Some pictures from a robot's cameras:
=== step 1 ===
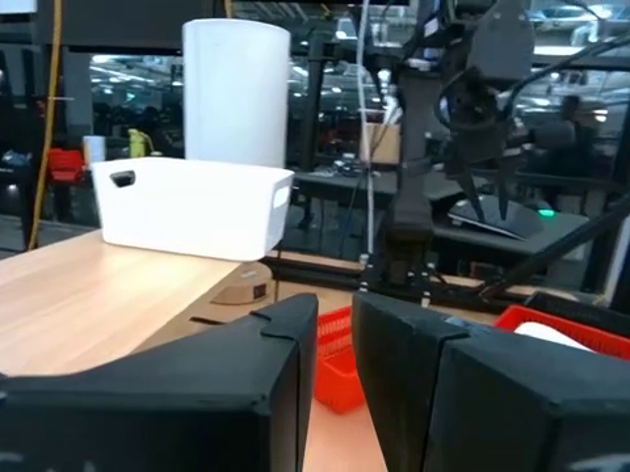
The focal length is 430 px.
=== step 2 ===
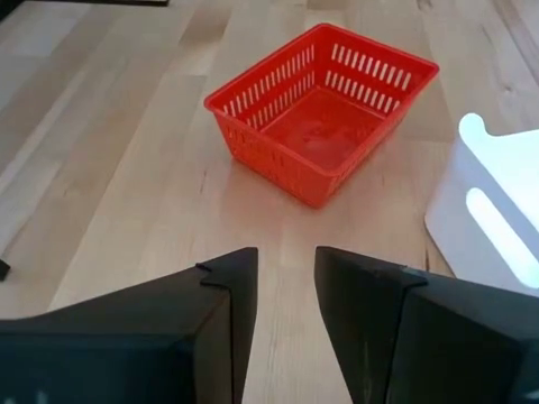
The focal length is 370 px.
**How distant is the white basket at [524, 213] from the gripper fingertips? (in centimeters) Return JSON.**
{"result_cm": 13.6}

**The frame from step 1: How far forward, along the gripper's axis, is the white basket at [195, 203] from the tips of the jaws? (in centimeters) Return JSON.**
{"result_cm": 32.0}

